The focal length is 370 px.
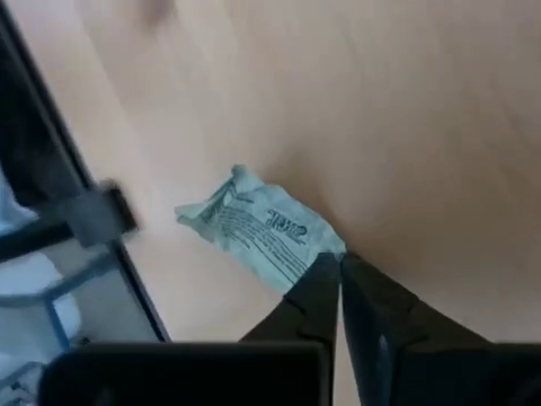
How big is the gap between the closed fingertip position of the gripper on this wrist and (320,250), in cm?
0.7

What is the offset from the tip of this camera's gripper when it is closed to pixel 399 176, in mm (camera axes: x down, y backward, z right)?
(-26, 21, 11)

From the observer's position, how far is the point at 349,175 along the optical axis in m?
0.094

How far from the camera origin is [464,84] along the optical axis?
0.236 ft

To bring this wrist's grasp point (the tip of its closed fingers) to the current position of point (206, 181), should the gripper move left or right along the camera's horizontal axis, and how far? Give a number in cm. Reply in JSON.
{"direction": "left", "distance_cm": 4.2}

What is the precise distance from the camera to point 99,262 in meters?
0.192

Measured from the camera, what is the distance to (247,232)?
121 mm

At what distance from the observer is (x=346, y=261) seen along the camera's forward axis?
98mm

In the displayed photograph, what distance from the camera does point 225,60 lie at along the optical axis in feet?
0.349

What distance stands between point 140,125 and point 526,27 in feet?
0.399

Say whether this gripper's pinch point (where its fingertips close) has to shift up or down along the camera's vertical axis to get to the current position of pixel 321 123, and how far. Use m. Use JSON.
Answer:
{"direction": "up", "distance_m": 0.040}

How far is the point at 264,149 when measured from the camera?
0.355 feet

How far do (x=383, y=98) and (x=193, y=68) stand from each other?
0.203 ft

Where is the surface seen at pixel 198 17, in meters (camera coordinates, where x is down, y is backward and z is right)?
(-0.054, -0.107, -0.020)

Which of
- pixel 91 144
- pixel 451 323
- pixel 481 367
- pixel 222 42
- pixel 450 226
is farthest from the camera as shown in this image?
pixel 91 144

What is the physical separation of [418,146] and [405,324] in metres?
0.041

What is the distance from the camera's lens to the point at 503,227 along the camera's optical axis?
0.076 metres

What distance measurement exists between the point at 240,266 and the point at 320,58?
0.076m

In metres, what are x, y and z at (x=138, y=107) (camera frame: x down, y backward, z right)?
(-0.034, -0.136, -0.047)

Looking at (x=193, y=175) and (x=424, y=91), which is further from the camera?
(x=193, y=175)

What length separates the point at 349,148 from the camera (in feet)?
0.301

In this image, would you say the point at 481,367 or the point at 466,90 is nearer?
the point at 481,367

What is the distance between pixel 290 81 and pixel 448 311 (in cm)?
7.2

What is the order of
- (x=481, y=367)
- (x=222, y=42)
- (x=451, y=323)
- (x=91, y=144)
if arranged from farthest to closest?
(x=91, y=144)
(x=222, y=42)
(x=451, y=323)
(x=481, y=367)

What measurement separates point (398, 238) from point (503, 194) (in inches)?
1.05

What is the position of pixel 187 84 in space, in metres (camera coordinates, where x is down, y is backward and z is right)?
(-0.038, -0.118, -0.026)
